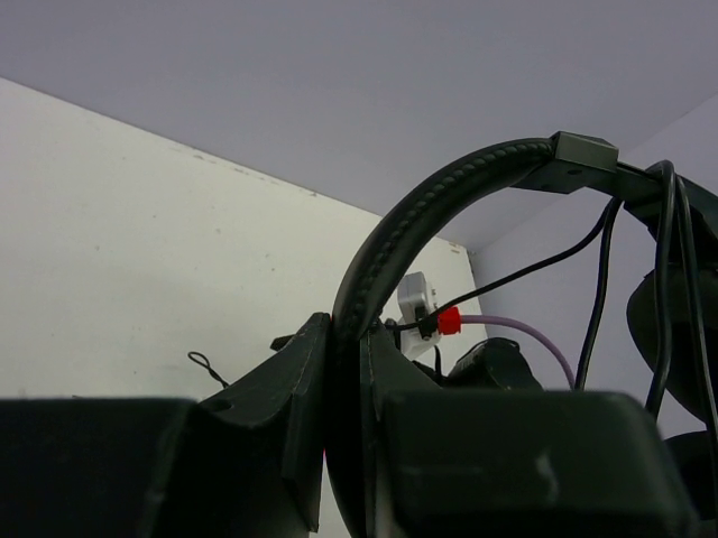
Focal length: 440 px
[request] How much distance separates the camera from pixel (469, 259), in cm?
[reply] 117.2 cm
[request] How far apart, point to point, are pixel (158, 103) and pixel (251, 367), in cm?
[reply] 43.5 cm
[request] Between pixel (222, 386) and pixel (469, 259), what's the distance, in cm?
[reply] 77.1 cm
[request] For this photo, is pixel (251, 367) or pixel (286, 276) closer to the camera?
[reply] pixel (251, 367)
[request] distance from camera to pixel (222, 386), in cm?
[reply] 59.9 cm
